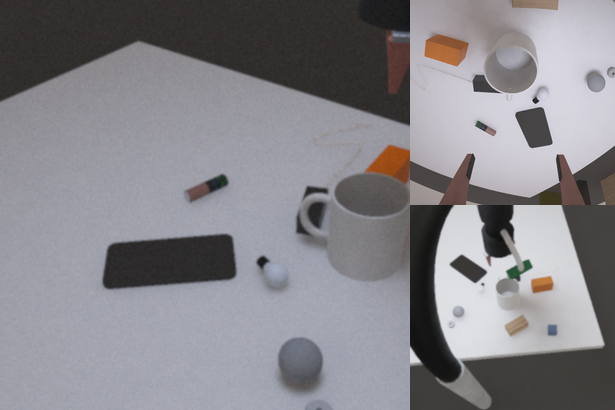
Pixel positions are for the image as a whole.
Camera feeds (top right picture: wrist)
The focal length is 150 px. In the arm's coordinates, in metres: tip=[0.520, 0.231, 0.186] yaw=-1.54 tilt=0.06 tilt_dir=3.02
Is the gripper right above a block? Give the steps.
Block: pixel (482, 85)
Spot straight below the gripper: (523, 51)
Gap right in the picture ≈ -0.087 m
Gap up in the picture ≈ -0.062 m
Picture right, in the arm's axes = (cos(yaw), sin(yaw)) = (cos(-1.54), sin(-1.54)) = (0.031, -1.000)
Picture up, in the arm's axes = (-sin(yaw), cos(yaw)) = (1.000, 0.031)
Move = gap right × picture right + gap up × picture up = -0.087 × (0.031, -1.000) + (-0.062) × (1.000, 0.031) = (-0.065, 0.085) m
Target = tip + move = (0.520, 0.231) + (-0.065, 0.085) = (0.455, 0.316) m
Distance to move = √((-0.065)² + 0.085²) = 0.107 m
Lined up (within 0.02 m)? 0.107 ≥ 0.02, so no
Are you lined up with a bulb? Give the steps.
Bulb: pixel (541, 95)
Spot straight below the gripper: (523, 51)
Gap right in the picture ≈ 0.040 m
Gap up in the picture ≈ -0.094 m
Picture right, in the arm's axes = (cos(yaw), sin(yaw)) = (cos(-1.54), sin(-1.54)) = (0.031, -1.000)
Picture up, in the arm's axes = (-sin(yaw), cos(yaw)) = (1.000, 0.031)
Move = gap right × picture right + gap up × picture up = 0.040 × (0.031, -1.000) + (-0.094) × (1.000, 0.031) = (-0.093, -0.043) m
Target = tip + move = (0.520, 0.231) + (-0.093, -0.043) = (0.427, 0.188) m
Distance to move = √((-0.093)² + (-0.043)²) = 0.102 m
Lined up (within 0.02 m)? 0.102 ≥ 0.02, so no
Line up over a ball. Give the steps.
Ball: pixel (596, 82)
Spot straight below the gripper: (523, 51)
Gap right in the picture ≈ 0.155 m
Gap up in the picture ≈ -0.051 m
Picture right, in the arm's axes = (cos(yaw), sin(yaw)) = (cos(-1.54), sin(-1.54)) = (0.031, -1.000)
Picture up, in the arm's axes = (-sin(yaw), cos(yaw)) = (1.000, 0.031)
Move = gap right × picture right + gap up × picture up = 0.155 × (0.031, -1.000) + (-0.051) × (1.000, 0.031) = (-0.046, -0.157) m
Target = tip + move = (0.520, 0.231) + (-0.046, -0.157) = (0.474, 0.074) m
Distance to move = √((-0.046)² + (-0.157)²) = 0.164 m
Lined up already (within 0.02 m)? 0.164 ≥ 0.02, so no
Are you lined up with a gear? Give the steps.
Gear: pixel (612, 72)
Spot straight below the gripper: (523, 51)
Gap right in the picture ≈ 0.205 m
Gap up in the picture ≈ -0.035 m
Picture right, in the arm's axes = (cos(yaw), sin(yaw)) = (cos(-1.54), sin(-1.54)) = (0.031, -1.000)
Picture up, in the arm's axes = (-sin(yaw), cos(yaw)) = (1.000, 0.031)
Move = gap right × picture right + gap up × picture up = 0.205 × (0.031, -1.000) + (-0.035) × (1.000, 0.031) = (-0.029, -0.206) m
Target = tip + move = (0.520, 0.231) + (-0.029, -0.206) = (0.491, 0.025) m
Distance to move = √((-0.029)² + (-0.206)²) = 0.208 m
Lined up (within 0.02 m)? 0.208 ≥ 0.02, so no
